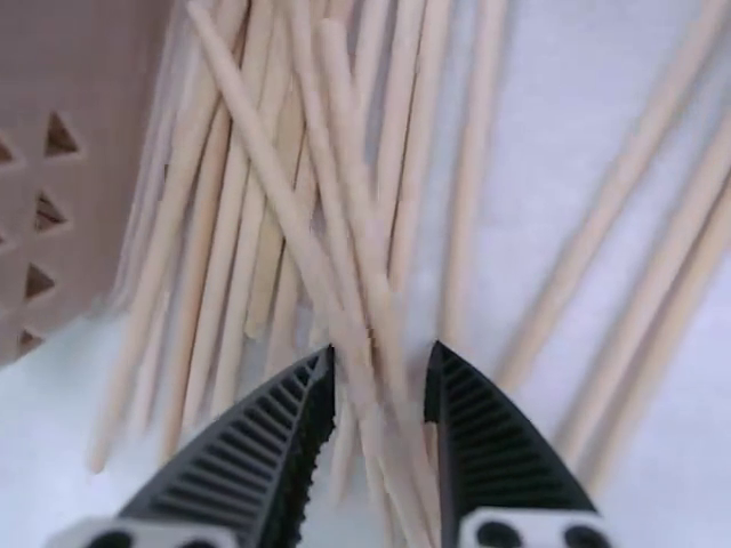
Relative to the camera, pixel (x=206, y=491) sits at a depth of 8.2 cm.
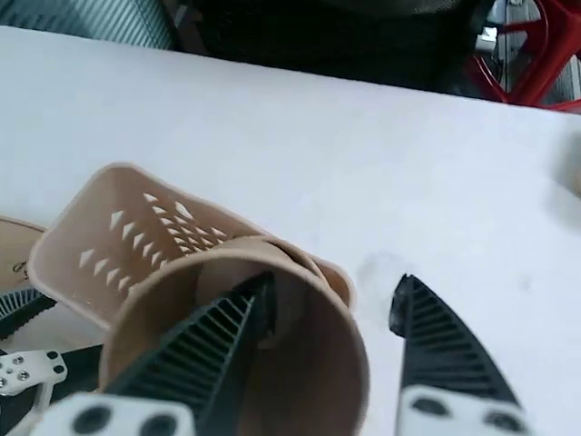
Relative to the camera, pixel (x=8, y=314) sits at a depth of 25.3 cm.
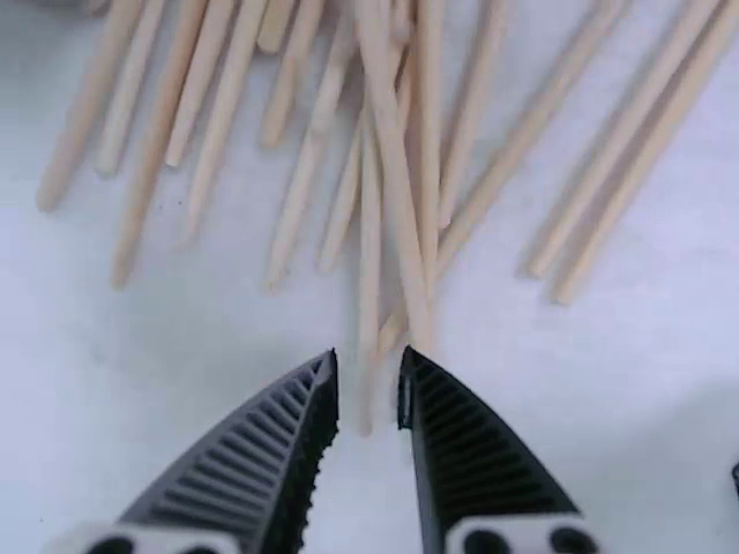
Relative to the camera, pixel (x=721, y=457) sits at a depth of 16.3 cm.
